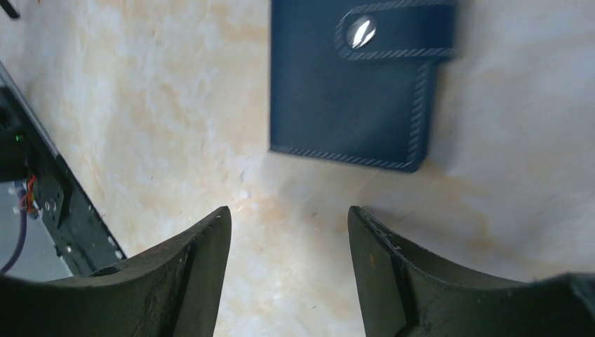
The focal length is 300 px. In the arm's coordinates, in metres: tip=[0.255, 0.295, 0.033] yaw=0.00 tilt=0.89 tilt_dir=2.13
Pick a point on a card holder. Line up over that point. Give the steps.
Card holder: pixel (351, 91)
Spot straight below the gripper: (310, 203)
Error right in the picture: about 0.031 m
Error up in the picture: about 0.056 m
Picture right, in the arm's axes = (cos(yaw), sin(yaw)) = (cos(0.00), sin(0.00)) = (1.000, 0.000)
Picture up, in the arm's axes = (-sin(yaw), cos(yaw)) = (0.000, 1.000)
Move = error right * picture right + error up * picture up = 0.031 * (1.000, 0.000) + 0.056 * (0.000, 1.000) = (0.031, 0.056) m
Target = tip + move = (0.255, 0.295) + (0.031, 0.056) = (0.286, 0.351) m
Length of the move = sqrt(0.031^2 + 0.056^2) = 0.064 m
Lined up already (within 0.02 m)? 0.064 >= 0.02, so no
